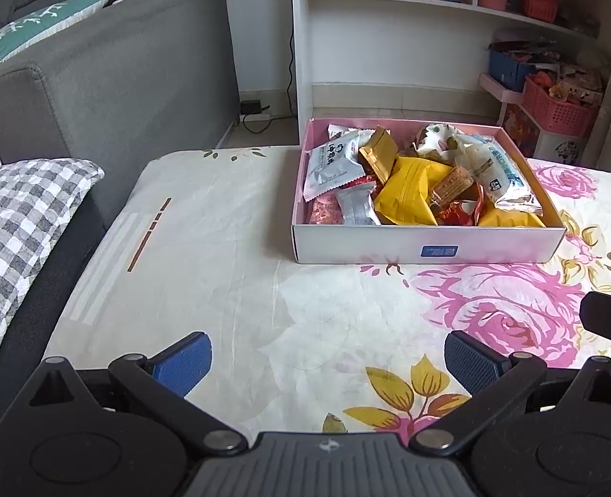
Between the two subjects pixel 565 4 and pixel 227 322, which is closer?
pixel 227 322

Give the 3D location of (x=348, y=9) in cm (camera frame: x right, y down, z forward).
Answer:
(12.6, -76.7, 97.5)

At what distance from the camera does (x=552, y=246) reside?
0.918 ft

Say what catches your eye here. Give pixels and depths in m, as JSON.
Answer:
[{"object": "flowered cloth", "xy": [244, 289], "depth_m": 0.304}, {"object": "big yellow pouch", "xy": [408, 197], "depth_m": 0.310}, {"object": "shallow pink box", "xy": [428, 250], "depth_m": 0.294}, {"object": "grey sofa", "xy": [113, 66], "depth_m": 0.452}]

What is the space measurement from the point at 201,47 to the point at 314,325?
0.791 meters

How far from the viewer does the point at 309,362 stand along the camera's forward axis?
0.833 feet

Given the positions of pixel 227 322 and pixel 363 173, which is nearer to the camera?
pixel 227 322

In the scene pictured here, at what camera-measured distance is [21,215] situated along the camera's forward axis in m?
0.302

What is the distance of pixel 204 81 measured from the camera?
82.2 centimetres

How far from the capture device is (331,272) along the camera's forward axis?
311mm

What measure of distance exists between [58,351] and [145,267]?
0.120m

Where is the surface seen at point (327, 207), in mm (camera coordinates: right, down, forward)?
(20, -37, 329)

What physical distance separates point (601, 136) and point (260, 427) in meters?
1.027

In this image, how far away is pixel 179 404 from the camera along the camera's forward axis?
0.072 m

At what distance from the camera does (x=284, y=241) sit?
1.116 ft

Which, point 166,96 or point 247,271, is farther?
point 166,96

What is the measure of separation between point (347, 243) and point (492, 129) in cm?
27.2

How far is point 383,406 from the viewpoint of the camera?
227mm
